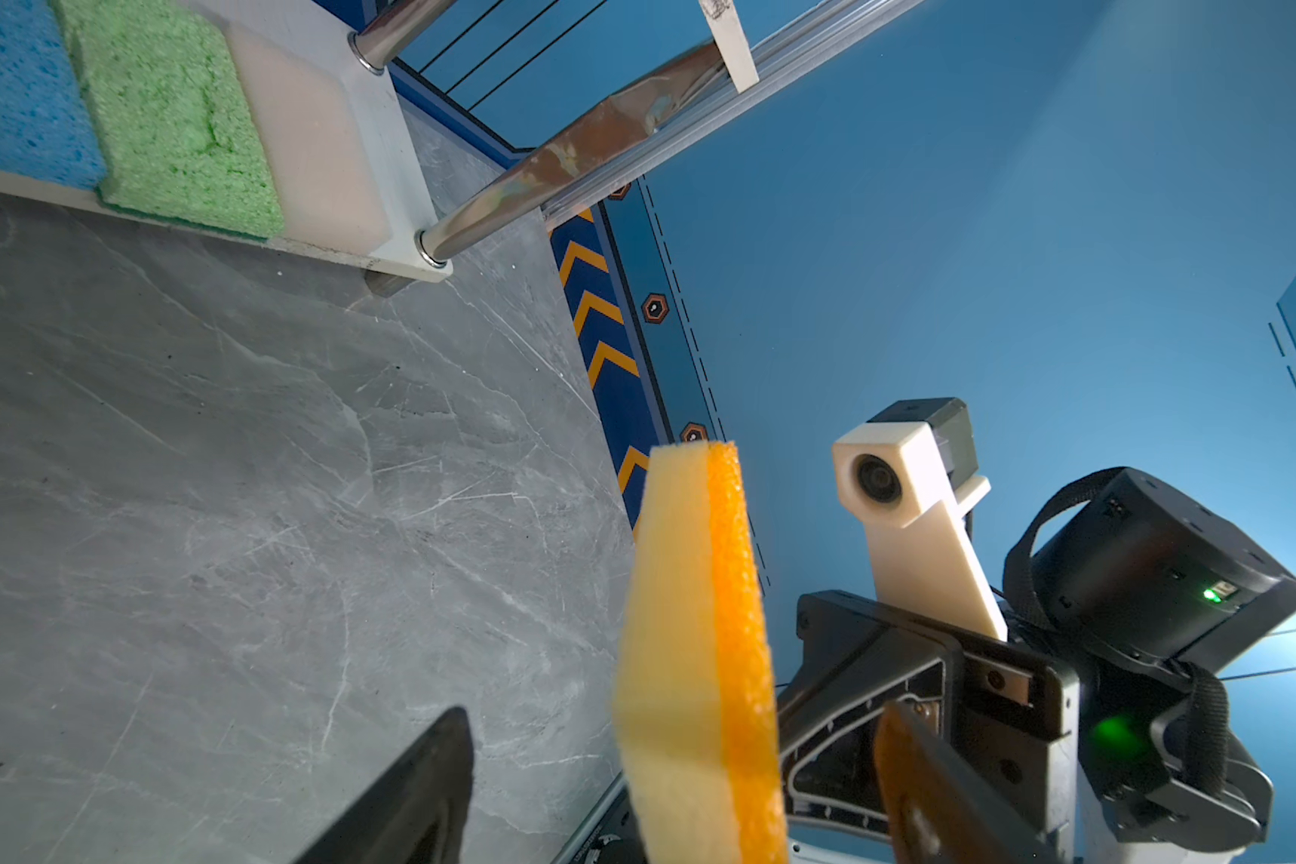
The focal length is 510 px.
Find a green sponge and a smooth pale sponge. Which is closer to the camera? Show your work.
Green sponge: pixel (149, 54), depth ≈ 25.2 cm
Smooth pale sponge: pixel (300, 108), depth ≈ 31.6 cm
Depths: 25.2 < 31.6
Answer: green sponge
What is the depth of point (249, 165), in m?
0.280
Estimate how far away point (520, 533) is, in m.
0.512
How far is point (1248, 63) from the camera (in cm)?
52.6
